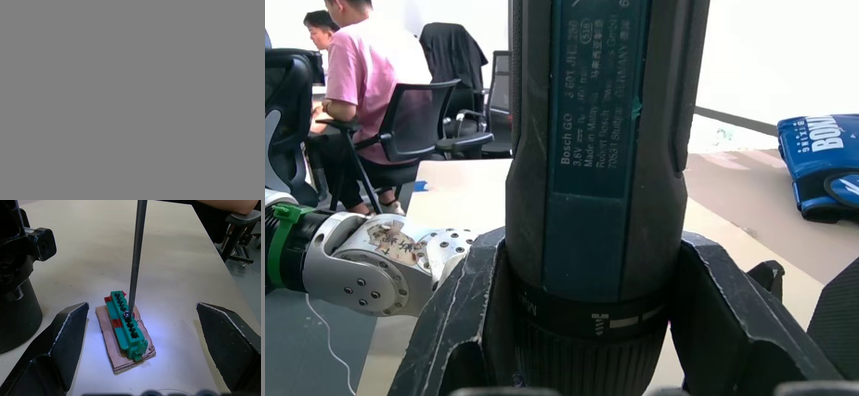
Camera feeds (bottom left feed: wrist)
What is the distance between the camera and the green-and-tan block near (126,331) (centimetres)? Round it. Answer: 9 cm
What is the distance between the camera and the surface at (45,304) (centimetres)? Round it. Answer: 12 cm
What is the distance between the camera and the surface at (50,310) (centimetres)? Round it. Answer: 12 cm
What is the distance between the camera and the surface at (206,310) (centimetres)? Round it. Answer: 9 cm
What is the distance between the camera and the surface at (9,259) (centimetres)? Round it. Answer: 7 cm
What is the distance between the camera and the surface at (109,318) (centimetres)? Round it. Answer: 11 cm
